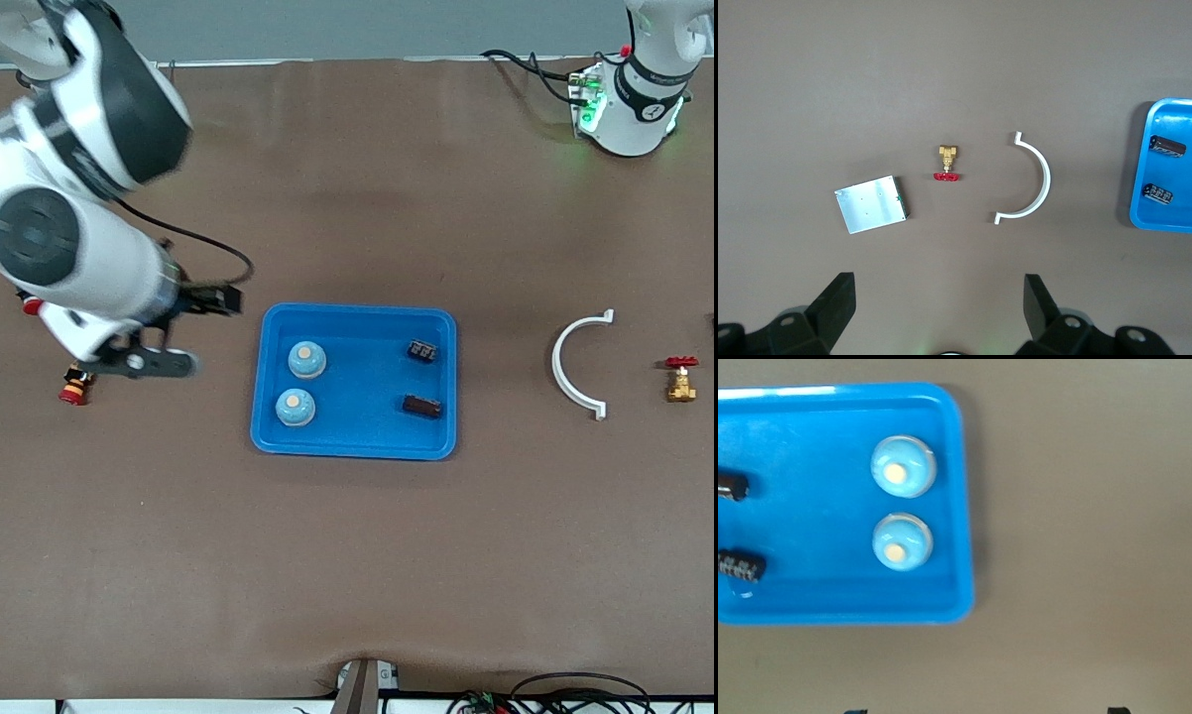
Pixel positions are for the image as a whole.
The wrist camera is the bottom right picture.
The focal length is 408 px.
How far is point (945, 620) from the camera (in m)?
0.486
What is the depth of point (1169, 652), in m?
0.532
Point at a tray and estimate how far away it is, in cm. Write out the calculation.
Location: (814, 441)
Edge pixels: (824, 386), (825, 624)
Size in the image = sqrt((825 - 824)^2 + (624 - 386)^2) = 238 px
True size: about 26.8 cm
Depth = focal length * true size / size in the image = 408 * 26.8 / 238 = 45.9 cm
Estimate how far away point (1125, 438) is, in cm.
42.6
